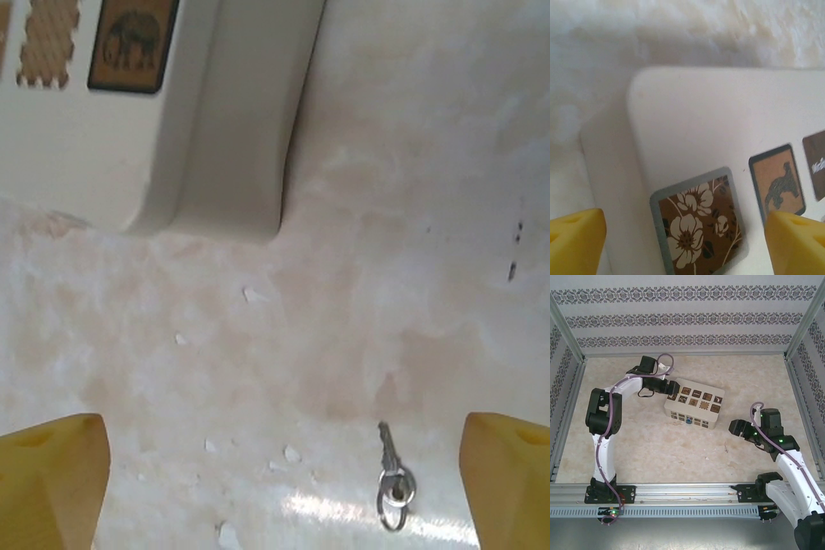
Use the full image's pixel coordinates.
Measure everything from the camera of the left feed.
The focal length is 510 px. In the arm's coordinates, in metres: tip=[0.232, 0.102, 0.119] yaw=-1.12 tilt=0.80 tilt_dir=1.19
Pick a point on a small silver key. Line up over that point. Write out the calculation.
Small silver key: pixel (391, 473)
Spot straight below the gripper: (456, 369)
Error right in the image ≈ -0.027 m
Error up in the image ≈ -0.041 m
Image right, in the arm's axes = (cos(yaw), sin(yaw)) = (cos(-1.12), sin(-1.12)) = (0.436, -0.900)
Image up, in the arm's axes = (-sin(yaw), cos(yaw)) = (0.900, 0.436)
Move = error right × image right + error up × image up = -0.027 × (0.436, -0.900) + (-0.041) × (0.900, 0.436) = (-0.049, 0.006) m
Target = tip + move = (0.232, 0.102) + (-0.049, 0.006) = (0.183, 0.108) m
Length of the move = √((-0.049)² + 0.006²) = 0.049 m
Lined up already (within 0.02 m)? 0.049 ≥ 0.02, so no
